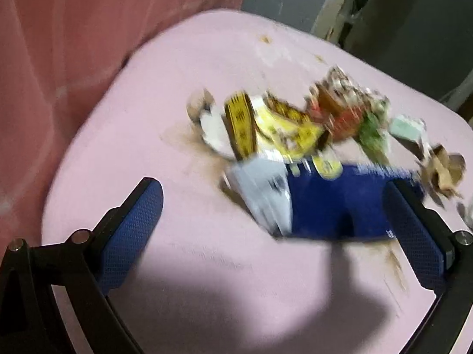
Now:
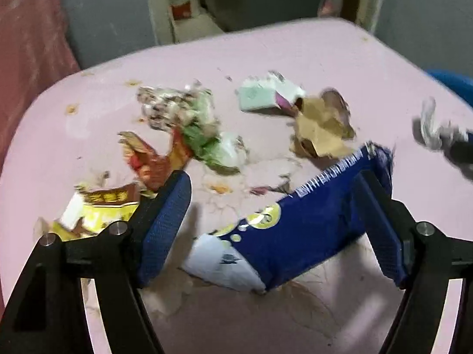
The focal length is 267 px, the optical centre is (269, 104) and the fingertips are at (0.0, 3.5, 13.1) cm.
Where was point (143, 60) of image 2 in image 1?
[328, 49]
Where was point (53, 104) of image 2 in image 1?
[242, 24]
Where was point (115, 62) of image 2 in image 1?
[306, 35]
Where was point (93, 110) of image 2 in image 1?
[285, 52]
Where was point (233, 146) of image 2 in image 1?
[391, 147]
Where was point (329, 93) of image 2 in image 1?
[456, 156]
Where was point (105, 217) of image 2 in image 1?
[277, 124]
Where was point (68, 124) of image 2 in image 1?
[259, 47]
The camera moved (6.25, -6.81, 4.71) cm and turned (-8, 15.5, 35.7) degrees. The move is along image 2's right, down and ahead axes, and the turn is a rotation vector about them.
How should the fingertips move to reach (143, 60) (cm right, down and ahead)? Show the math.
Match in image 1: (328, 49)
Lens distortion: too large to triangulate
Depth ≈ 26.7 cm
Right of the camera ≈ -13.8 cm
Down from the camera ≈ -4.8 cm
Offset = (right, down, depth) − fingertips = (-13.8, -4.8, 26.7) − (0.0, 3.5, 13.1) = (-13.8, -8.3, 13.6) cm
Is that point where the fingertips would close? no
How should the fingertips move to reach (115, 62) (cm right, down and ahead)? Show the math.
Match in image 1: (306, 35)
Lens distortion: too large to triangulate
Depth ≈ 25.9 cm
Right of the camera ≈ -17.1 cm
Down from the camera ≈ -4.6 cm
Offset = (right, down, depth) − fingertips = (-17.1, -4.6, 25.9) − (0.0, 3.5, 13.1) = (-17.1, -8.1, 12.8) cm
Is that point where the fingertips would close? no
